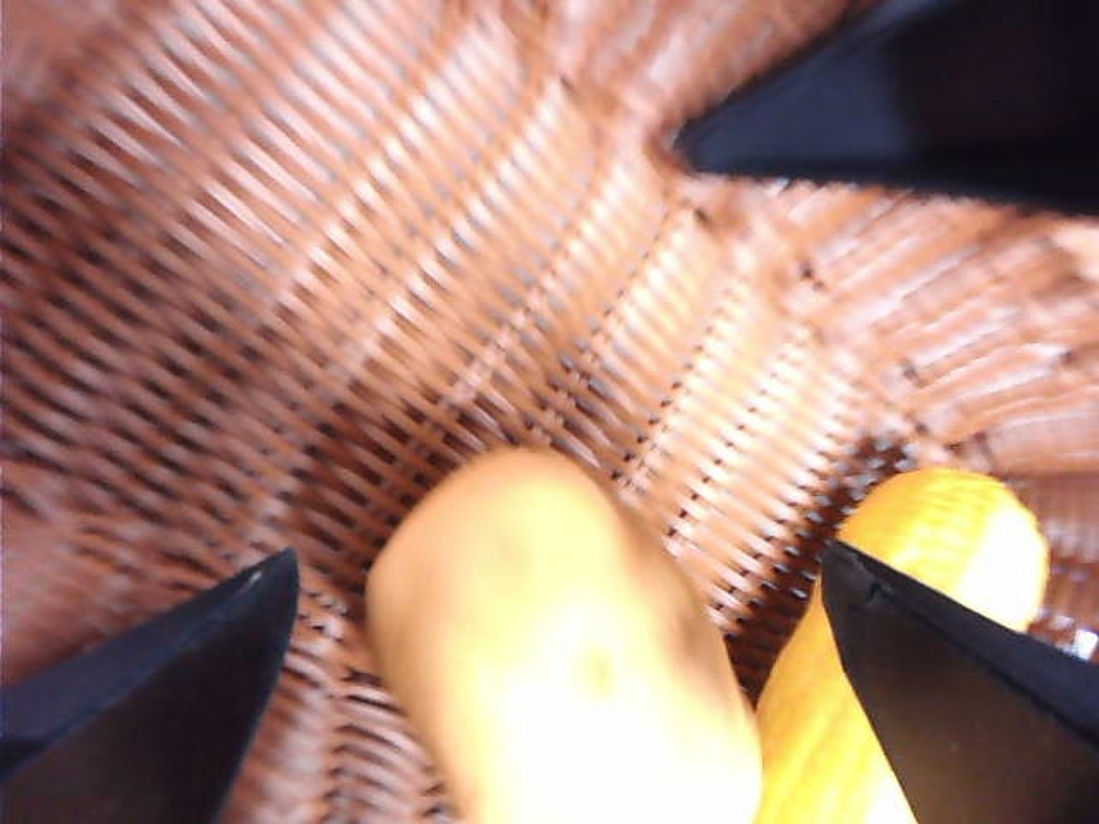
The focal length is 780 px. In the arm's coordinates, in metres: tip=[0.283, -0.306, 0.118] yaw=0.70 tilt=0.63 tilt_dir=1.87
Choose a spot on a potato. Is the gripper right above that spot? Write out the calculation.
Potato: pixel (550, 653)
Where the gripper would land: (549, 571)
Offset right in the picture ≈ 0.000 m
Offset up in the picture ≈ -0.014 m
Picture right, in the arm's axes = (cos(yaw), sin(yaw)) = (cos(0.70), sin(0.70)) = (0.765, 0.644)
Picture up, in the arm's axes = (-sin(yaw), cos(yaw)) = (-0.644, 0.765)
Move = offset right × picture right + offset up × picture up = 0.000 × (0.765, 0.644) + (-0.014) × (-0.644, 0.765) = (0.009, -0.011) m
Target = tip + move = (0.283, -0.306) + (0.009, -0.011) = (0.292, -0.317) m
Length of the move = √(0.009² + (-0.011)²) = 0.014 m
Lined up (within 0.02 m)? 0.014 < 0.02, so yes
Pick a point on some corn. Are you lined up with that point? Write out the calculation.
Corn: pixel (928, 550)
Where the gripper would land: (549, 571)
Offset right in the picture ≈ 0.097 m
Offset up in the picture ≈ 0.005 m
Picture right, in the arm's axes = (cos(yaw), sin(yaw)) = (cos(0.70), sin(0.70)) = (0.765, 0.644)
Picture up, in the arm's axes = (-sin(yaw), cos(yaw)) = (-0.644, 0.765)
Move = offset right × picture right + offset up × picture up = 0.097 × (0.765, 0.644) + 0.005 × (-0.644, 0.765) = (0.071, 0.066) m
Target = tip + move = (0.283, -0.306) + (0.071, 0.066) = (0.354, -0.240) m
Length of the move = √(0.071² + 0.066²) = 0.097 m
Lined up (within 0.02 m)? 0.097 ≥ 0.02, so no
